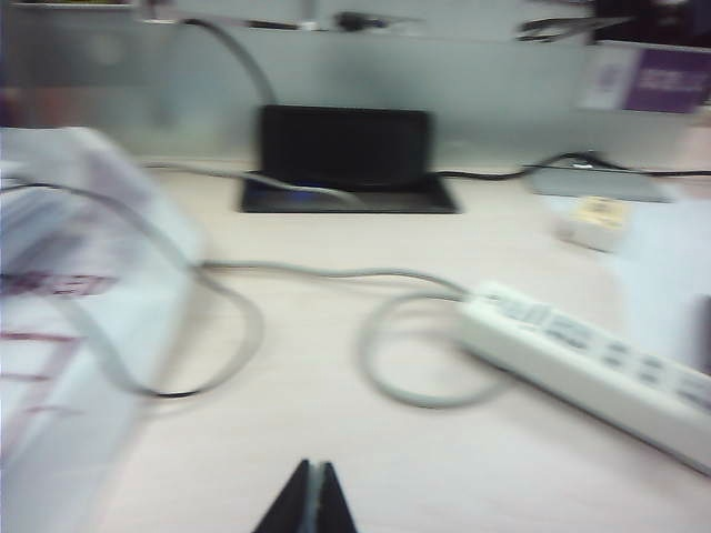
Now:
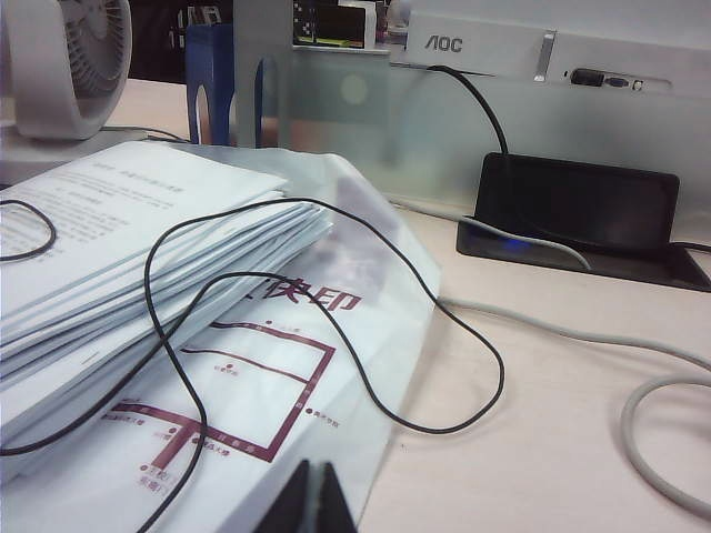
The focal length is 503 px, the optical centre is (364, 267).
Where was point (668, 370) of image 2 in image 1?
[410, 289]
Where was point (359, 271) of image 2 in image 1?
[110, 251]
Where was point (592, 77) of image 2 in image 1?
[352, 20]
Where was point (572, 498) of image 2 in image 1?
[312, 421]
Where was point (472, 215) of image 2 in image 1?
[257, 170]
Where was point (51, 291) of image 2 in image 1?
out of view
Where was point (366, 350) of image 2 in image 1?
[117, 331]
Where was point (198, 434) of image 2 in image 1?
out of view
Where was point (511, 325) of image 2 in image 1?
[281, 276]
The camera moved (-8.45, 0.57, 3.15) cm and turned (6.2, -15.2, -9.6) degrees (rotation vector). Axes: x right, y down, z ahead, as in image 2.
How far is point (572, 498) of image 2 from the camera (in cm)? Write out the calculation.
Same point in image 1: (312, 421)
Lens distortion: small
With the camera's turn undone = (312, 421) rotated by (-6.2, 15.2, 9.6) degrees = (415, 483)
Parallax in x = 415 − 572 = -157 px
Pixels from centre = 415 − 364 = 51 px
Depth = (focal length × move right − pixels from centre × move ahead) ÷ parallax = (503 × (-8.45) − 51 × 3.15) ÷ (-157) = (-4250.35 − 160.65) ÷ (-157) = -4411 ÷ (-157) = 28.1 cm
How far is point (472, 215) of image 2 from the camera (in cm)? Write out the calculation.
Same point in image 1: (257, 170)
Lens distortion: small
With the camera's turn undone = (257, 170) rotated by (-6.2, 15.2, 9.6) degrees = (405, 222)
Parallax in x = 405 − 472 = -67 px
Pixels from centre = 405 − 364 = 41 px
Depth = (focal length × move right − pixels from centre × move ahead) ÷ parallax = (503 × (-8.45) − 41 × 3.15) ÷ (-67) = (-4250.35 − 129.15) ÷ (-67) = -4379.5 ÷ (-67) = 65.4 cm
